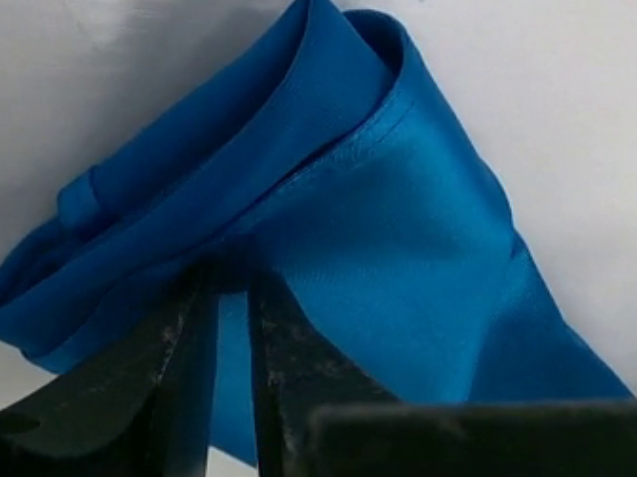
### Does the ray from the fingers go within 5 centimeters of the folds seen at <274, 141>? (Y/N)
Y

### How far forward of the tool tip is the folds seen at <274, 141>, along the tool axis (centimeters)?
0.6 centimeters

